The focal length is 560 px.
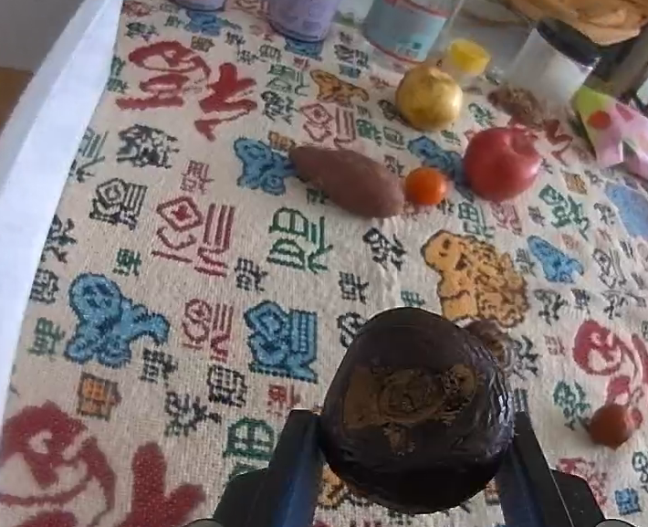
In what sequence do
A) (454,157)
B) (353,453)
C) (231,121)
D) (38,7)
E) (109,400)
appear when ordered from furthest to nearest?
(454,157) > (231,121) > (38,7) > (109,400) > (353,453)

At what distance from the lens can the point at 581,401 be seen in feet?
1.220

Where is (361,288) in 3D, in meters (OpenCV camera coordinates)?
(0.025, 0.016, 0.374)

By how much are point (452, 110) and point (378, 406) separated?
44.6 centimetres

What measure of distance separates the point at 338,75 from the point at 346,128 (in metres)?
0.090

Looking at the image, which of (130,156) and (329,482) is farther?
(130,156)

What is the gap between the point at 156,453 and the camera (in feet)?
0.854

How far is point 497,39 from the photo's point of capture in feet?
7.159

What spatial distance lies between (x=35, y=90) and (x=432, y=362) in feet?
0.798

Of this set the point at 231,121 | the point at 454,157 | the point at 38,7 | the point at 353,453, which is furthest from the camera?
the point at 454,157

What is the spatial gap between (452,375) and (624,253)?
1.653 feet

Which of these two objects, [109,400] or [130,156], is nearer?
[109,400]

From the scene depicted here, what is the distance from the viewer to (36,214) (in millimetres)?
276

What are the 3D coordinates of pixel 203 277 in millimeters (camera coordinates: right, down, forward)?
(-74, 8, 338)

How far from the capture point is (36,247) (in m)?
0.286

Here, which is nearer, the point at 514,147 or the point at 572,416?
the point at 572,416

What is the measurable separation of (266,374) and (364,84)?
0.347 m

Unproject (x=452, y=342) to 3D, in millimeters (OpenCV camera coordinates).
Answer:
(25, 16, 109)

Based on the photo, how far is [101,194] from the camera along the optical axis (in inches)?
13.84

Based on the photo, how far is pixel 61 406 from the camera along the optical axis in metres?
0.257

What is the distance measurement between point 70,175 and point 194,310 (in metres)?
0.133

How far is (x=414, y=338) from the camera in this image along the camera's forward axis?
0.365 ft

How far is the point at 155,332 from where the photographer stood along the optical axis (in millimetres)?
303
